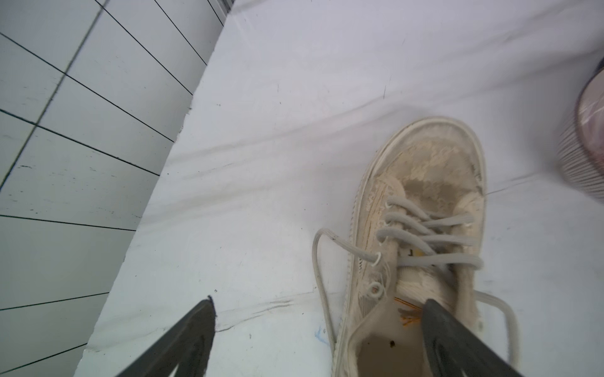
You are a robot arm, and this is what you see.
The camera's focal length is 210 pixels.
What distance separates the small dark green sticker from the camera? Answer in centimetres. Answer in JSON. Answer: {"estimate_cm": null}
